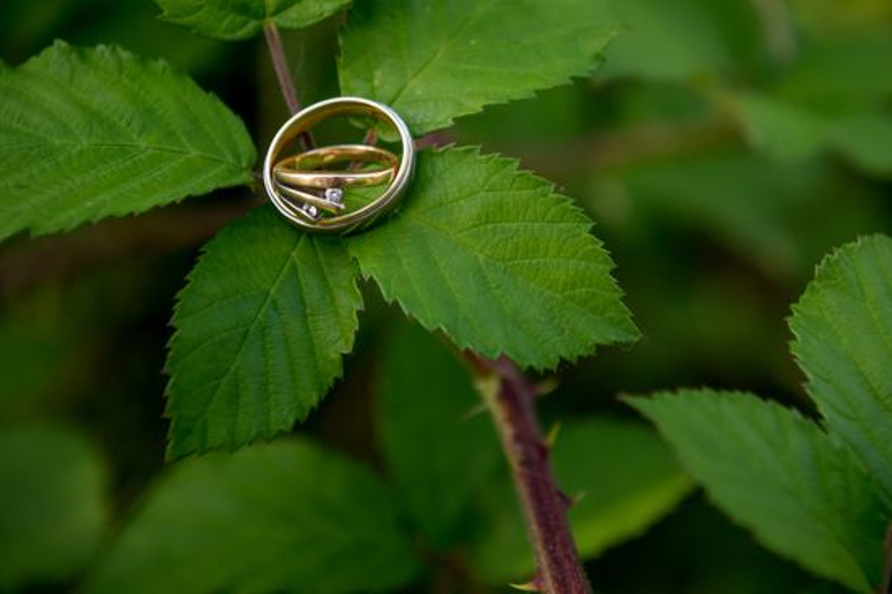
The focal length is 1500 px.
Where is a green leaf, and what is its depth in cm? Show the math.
Pixel: (497, 262)
Edges: (399, 210), (636, 336)
Size in the image = sqrt((636 - 399)^2 + (336 - 210)^2) = 268 px
True size ≈ 3.7 cm
Distance = focal length * true size / size in the image = 1500 * 3.7 / 268 = 20.7 cm
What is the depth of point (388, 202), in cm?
21.0
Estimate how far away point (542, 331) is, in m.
0.205
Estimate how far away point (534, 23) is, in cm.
23.7
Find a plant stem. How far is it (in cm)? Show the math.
Pixel: (284, 75)
Edges: (266, 23), (307, 148)
Size in the image = sqrt((307 - 266)^2 + (148 - 23)^2) = 132 px
True size ≈ 2.0 cm
Distance = focal length * true size / size in the image = 1500 * 2.0 / 132 = 22.7 cm
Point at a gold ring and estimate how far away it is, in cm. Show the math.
Pixel: (334, 185)
Edges: (268, 195), (412, 140)
Size in the image = sqrt((412 - 268)^2 + (195 - 140)^2) = 154 px
True size ≈ 2.2 cm
Distance = focal length * true size / size in the image = 1500 * 2.2 / 154 = 21.4 cm
